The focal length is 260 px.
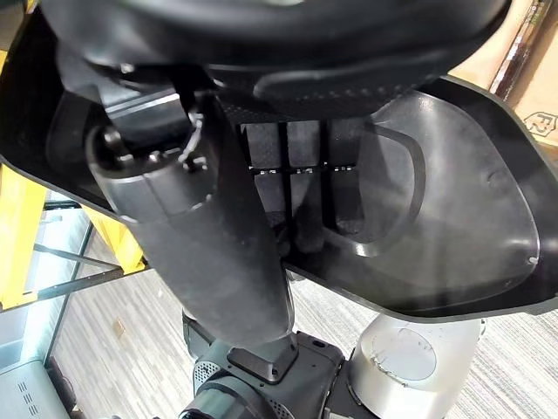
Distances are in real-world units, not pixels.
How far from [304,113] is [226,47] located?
0.031 metres

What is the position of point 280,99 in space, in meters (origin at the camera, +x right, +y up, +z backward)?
(0.000, 0.029, -0.066)

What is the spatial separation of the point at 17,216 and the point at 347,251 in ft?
2.816

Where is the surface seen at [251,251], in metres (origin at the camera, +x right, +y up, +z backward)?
(-0.007, -0.010, -0.072)

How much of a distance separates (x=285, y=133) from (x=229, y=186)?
54 millimetres

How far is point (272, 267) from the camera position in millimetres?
81

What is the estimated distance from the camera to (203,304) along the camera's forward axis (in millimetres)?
76

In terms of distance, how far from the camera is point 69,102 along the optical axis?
0.193 m

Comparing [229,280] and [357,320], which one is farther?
[357,320]

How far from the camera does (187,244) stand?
2.46 inches

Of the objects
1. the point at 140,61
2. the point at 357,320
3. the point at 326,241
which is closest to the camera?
the point at 140,61

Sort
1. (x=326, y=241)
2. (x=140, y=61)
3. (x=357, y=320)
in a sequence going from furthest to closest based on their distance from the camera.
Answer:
(x=357, y=320)
(x=326, y=241)
(x=140, y=61)

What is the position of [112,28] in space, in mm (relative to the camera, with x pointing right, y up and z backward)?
(-31, 35, -49)

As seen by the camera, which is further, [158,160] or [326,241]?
[326,241]

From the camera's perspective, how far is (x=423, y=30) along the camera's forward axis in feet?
0.161

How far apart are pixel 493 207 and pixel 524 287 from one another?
0.155 ft

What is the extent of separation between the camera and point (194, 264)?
0.218 feet

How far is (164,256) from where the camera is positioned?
64 millimetres

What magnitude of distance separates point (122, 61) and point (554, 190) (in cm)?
20.9

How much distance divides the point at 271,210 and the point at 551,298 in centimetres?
14.6

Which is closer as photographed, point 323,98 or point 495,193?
point 323,98

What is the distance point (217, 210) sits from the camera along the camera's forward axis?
0.200 ft

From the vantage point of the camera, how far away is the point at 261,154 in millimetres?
113
